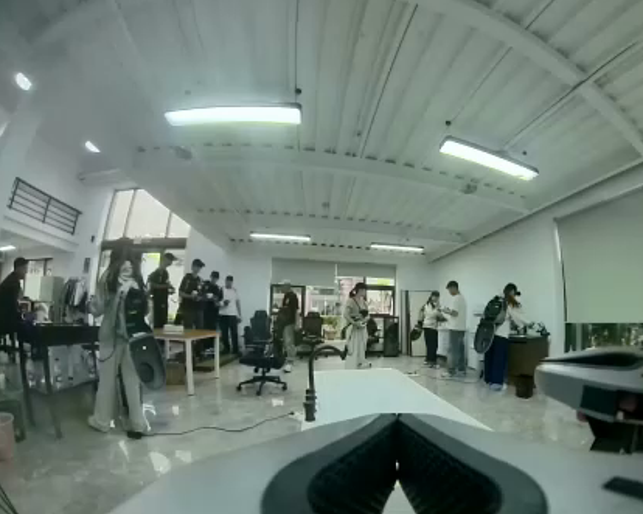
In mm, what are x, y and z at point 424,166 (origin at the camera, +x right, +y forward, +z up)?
(1269, 2792, 1216)

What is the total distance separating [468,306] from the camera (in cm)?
430.3

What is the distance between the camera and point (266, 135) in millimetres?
2700

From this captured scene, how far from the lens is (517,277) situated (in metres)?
3.112

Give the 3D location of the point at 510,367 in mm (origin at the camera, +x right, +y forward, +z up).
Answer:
(2774, 2494, -1638)

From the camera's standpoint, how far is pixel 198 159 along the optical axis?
113.47 inches

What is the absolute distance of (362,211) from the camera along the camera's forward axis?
436.9cm

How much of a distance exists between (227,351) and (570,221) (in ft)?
23.998

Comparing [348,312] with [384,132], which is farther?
[348,312]

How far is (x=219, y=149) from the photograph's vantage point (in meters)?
2.892

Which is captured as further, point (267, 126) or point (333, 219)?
point (333, 219)

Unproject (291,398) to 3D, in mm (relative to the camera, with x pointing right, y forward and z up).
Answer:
(-473, 2756, -1783)

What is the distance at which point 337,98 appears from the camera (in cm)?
207.6

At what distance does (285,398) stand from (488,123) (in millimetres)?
3951

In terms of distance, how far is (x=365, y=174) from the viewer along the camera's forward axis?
287.7 centimetres

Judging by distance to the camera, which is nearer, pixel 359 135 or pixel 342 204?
pixel 359 135

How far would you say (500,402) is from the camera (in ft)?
6.216

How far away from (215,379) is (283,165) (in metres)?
3.368

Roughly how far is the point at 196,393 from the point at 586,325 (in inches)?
217.33

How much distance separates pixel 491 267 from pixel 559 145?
2.742 metres

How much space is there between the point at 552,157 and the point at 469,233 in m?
2.580

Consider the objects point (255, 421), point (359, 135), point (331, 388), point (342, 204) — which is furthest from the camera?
point (342, 204)

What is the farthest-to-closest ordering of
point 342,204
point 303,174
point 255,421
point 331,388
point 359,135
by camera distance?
point 342,204
point 303,174
point 359,135
point 255,421
point 331,388
